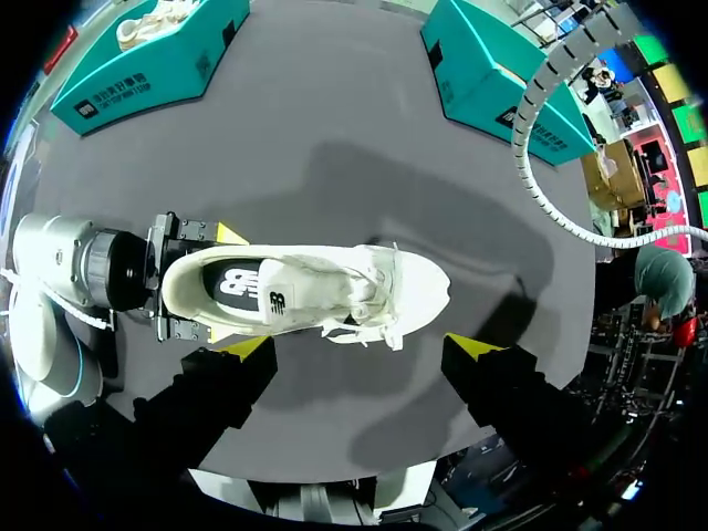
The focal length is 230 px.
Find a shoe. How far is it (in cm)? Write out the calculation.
Location: (311, 292)
Endpoints: (301, 329), (309, 246)
Apparent size = sqrt((309 - 301)^2 + (329 - 246)^2) = 83 px
True size: about 6.9 cm
Depth = focal length * true size / apparent size = 230 * 6.9 / 83 = 19.1 cm
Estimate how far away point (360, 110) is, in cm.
29.7
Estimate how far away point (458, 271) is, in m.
0.316
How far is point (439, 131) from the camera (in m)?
0.326
